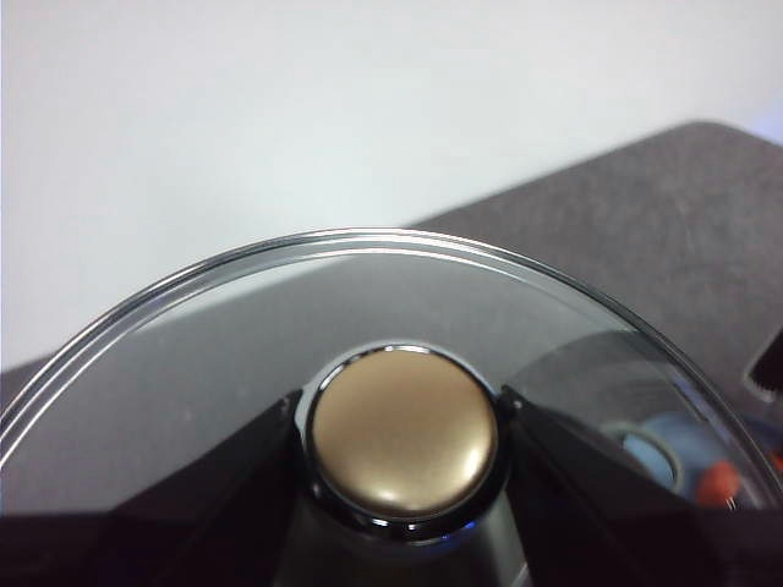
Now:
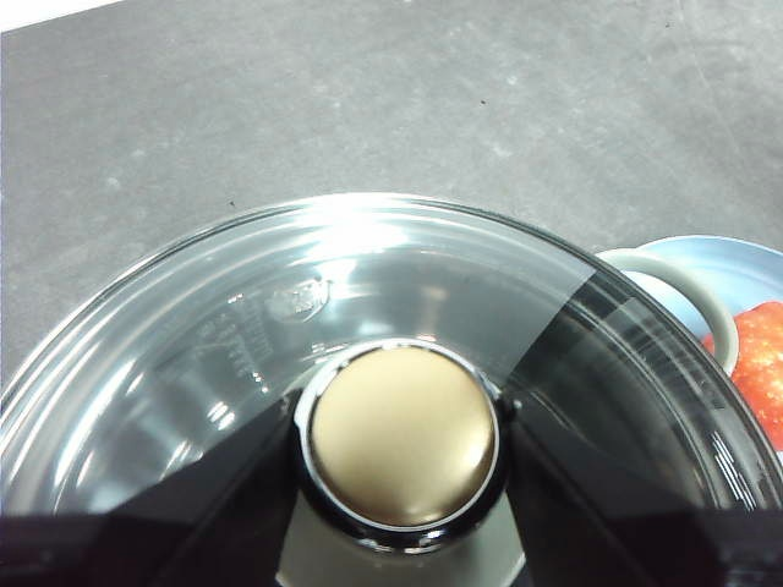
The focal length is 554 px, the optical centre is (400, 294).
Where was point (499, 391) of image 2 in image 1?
on the gripper
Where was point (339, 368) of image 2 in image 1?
moved
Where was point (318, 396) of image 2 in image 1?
moved
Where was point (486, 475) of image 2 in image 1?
moved
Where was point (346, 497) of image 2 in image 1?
moved
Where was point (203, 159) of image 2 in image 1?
hidden
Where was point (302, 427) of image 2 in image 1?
moved
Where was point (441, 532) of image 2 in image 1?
moved
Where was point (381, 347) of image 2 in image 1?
moved
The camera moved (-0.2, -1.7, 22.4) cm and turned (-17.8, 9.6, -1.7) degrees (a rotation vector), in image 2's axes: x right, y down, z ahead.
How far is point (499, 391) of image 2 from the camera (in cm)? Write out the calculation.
Match in image 1: it moves with the camera, so can't triangulate
Depth by eye ≈ 12.8 cm
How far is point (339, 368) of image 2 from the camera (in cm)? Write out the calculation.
Match in image 1: it moved, so can't triangulate
Depth by eye ≈ 12.5 cm
